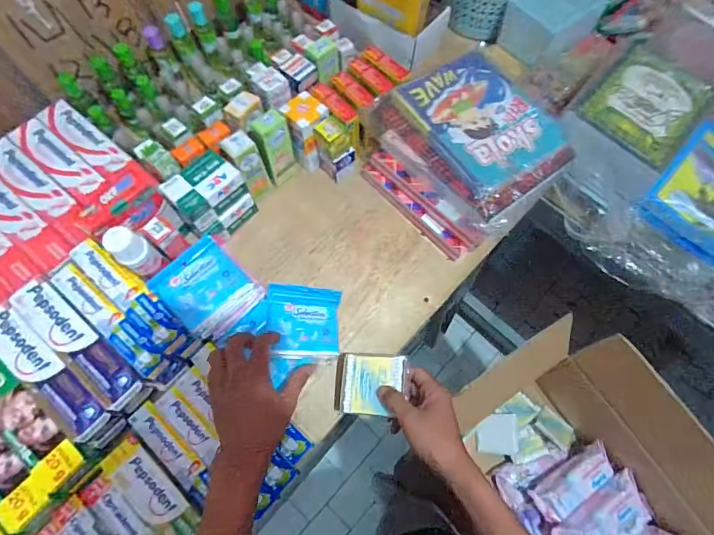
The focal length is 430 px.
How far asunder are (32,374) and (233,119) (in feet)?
1.330

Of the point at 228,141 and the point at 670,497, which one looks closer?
the point at 228,141

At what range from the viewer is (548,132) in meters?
0.584

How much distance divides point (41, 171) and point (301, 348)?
1.466 feet

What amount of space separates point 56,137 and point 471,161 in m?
0.597

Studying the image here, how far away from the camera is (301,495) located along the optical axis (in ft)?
4.027

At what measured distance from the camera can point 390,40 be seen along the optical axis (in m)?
0.765

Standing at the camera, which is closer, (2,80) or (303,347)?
(303,347)

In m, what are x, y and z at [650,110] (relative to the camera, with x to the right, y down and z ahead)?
(0.418, -0.224, 0.582)

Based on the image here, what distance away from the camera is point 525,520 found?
764mm

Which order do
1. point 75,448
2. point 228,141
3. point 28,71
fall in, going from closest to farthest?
point 75,448 < point 228,141 < point 28,71

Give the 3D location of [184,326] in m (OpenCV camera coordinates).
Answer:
(-0.207, 0.072, 0.536)

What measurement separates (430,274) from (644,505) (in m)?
0.577

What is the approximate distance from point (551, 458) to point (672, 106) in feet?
2.097

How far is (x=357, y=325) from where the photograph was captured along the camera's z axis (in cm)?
61.7

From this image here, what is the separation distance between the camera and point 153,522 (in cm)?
49.9

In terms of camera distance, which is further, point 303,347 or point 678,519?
point 678,519

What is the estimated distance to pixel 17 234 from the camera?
23.68 inches

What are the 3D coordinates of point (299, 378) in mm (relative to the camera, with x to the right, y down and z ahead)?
(-67, 132, 516)

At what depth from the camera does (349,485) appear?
1243 mm

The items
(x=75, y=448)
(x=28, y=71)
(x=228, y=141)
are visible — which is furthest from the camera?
(x=28, y=71)

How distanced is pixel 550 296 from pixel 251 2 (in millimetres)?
1065

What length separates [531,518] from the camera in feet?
2.480
